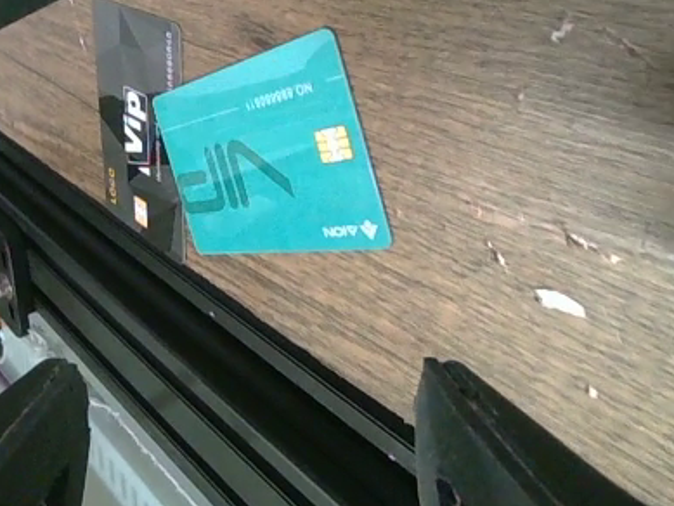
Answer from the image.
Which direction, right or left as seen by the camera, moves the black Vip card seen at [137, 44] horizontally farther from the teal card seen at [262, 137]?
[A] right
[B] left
B
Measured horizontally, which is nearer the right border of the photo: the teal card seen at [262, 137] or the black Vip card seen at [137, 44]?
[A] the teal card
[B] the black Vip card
A
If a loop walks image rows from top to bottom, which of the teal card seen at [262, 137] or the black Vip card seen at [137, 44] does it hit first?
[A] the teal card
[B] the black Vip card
B
